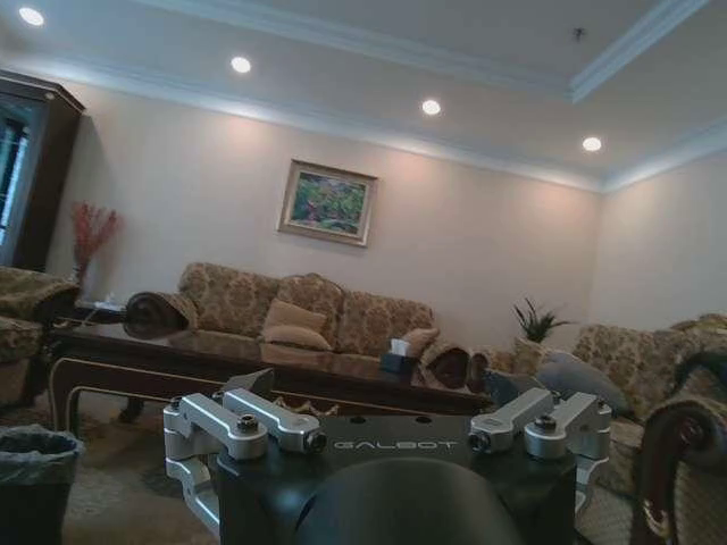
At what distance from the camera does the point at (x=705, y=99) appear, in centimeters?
The depth is 289.0cm.
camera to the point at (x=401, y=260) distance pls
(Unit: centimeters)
400.1cm, roughly.
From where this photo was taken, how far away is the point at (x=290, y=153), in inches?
Estimated at 155.8in.
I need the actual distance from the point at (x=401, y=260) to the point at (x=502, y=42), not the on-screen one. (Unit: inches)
Somewhere around 73.7in.
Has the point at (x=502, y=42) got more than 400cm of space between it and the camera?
no
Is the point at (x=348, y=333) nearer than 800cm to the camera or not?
yes
